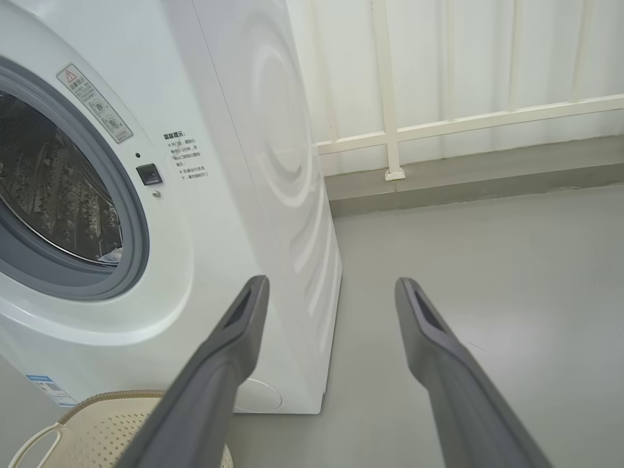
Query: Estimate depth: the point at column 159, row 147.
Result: About 30.0 cm
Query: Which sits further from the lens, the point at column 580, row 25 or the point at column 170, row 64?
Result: The point at column 580, row 25
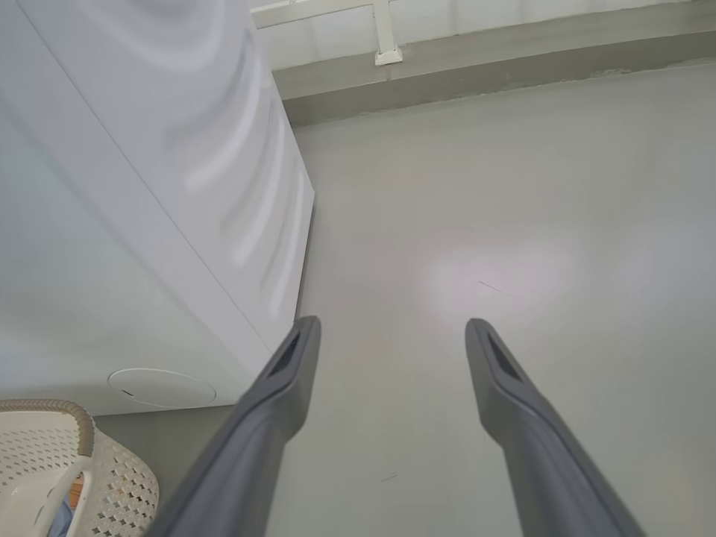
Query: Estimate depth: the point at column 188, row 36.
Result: About 32.1 cm
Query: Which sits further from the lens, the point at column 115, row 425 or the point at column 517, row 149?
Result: The point at column 517, row 149
